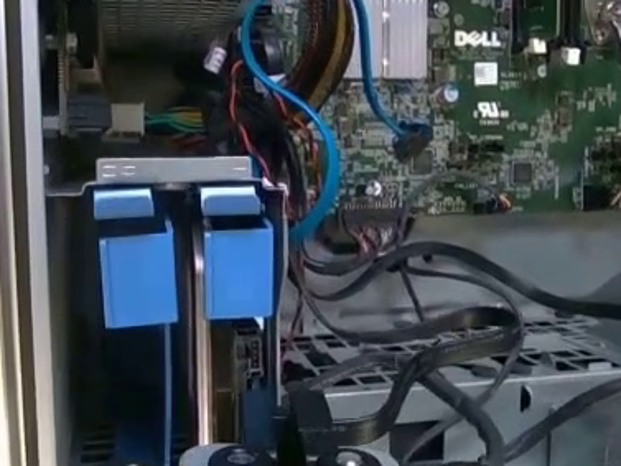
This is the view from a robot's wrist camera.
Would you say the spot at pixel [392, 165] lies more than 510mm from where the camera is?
Nope
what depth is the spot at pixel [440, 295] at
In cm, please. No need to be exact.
It's roughly 37cm from the lens.
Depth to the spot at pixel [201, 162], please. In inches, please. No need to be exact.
Somewhere near 7in.
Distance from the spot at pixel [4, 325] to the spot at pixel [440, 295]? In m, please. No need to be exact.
~0.23m
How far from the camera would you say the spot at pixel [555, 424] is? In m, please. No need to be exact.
Close to 0.27m.
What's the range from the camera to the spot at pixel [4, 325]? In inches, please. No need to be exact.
It's 13in away.
